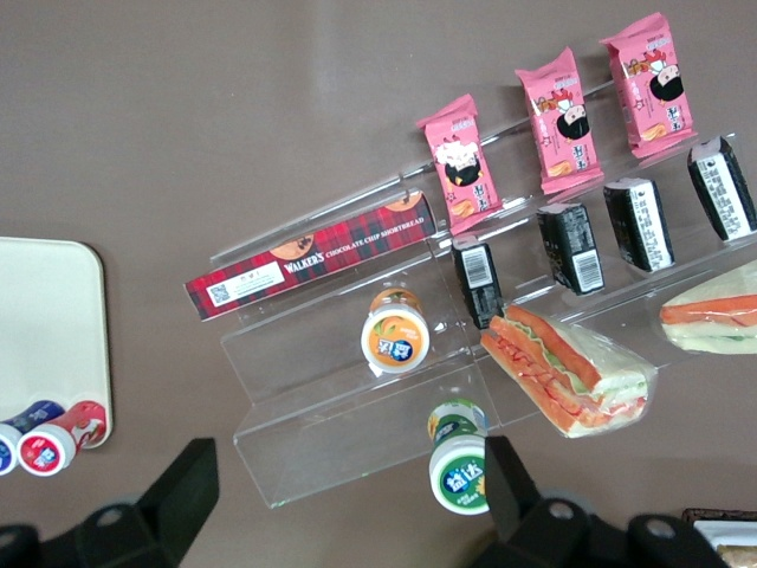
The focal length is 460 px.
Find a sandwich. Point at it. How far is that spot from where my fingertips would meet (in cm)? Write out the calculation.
Where the fingertips would meet: at (355, 441), depth ≈ 15.5 cm
Sandwich: at (587, 383), depth ≈ 28.1 cm
Ahead = object depth − fingertip depth = 28.1 − 15.5 = 12.6 cm
Right of the fingertips ≈ 13.6 cm
Down from the fingertips ≈ 0.8 cm
Total distance = √(ahead² + right² + down²) = √(12.6² + 13.6² + 0.8²) = 18.6 cm
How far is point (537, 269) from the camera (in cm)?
51.3
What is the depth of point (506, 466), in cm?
11.7
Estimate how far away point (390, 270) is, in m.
0.506
